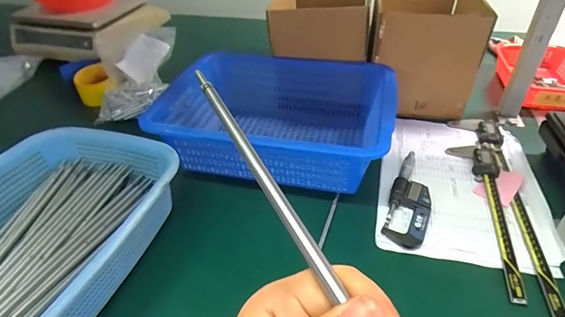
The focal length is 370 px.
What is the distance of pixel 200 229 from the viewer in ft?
1.657

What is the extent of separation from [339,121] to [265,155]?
22.1 centimetres

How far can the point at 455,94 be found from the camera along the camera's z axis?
2.116ft

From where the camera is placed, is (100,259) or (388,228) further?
(388,228)

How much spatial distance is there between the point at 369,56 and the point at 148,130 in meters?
0.388

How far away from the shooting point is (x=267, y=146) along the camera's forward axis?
49.3 centimetres

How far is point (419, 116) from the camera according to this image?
68.4 centimetres

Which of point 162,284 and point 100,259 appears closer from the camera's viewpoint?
point 100,259

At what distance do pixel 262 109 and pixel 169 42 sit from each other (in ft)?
0.844

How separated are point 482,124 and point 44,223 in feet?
2.210

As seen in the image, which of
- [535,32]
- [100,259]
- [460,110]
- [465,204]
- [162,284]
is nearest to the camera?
[100,259]

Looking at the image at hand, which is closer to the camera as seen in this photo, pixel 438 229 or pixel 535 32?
pixel 438 229

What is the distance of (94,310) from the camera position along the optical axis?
39.5 cm

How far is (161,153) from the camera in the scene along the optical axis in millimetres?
511

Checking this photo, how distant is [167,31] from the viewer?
0.776 m

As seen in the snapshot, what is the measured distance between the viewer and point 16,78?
2.457ft

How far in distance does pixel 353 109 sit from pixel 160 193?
0.386m

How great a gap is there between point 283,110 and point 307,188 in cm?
20.7

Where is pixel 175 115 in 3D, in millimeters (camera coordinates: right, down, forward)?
(-168, -67, 584)

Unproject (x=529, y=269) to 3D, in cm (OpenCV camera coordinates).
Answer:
(28.5, 12.8, 43.1)

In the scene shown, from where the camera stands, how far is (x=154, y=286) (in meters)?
0.449

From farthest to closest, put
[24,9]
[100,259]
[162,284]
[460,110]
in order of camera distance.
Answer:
[24,9] → [460,110] → [162,284] → [100,259]

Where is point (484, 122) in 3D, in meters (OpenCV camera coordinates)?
(0.350, -0.062, 0.646)
